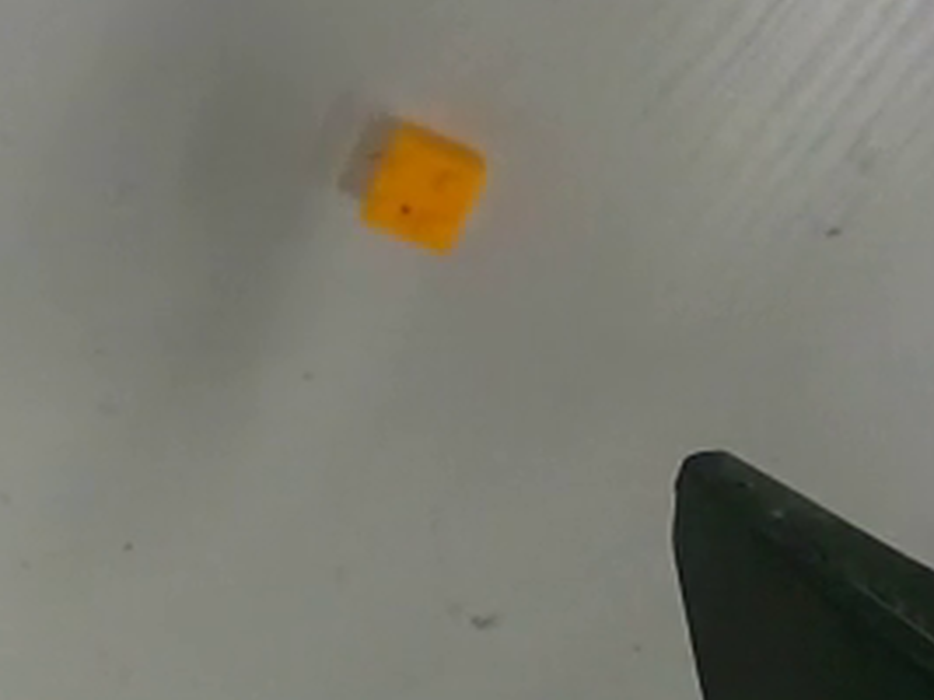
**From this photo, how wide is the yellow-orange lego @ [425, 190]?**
0.017m

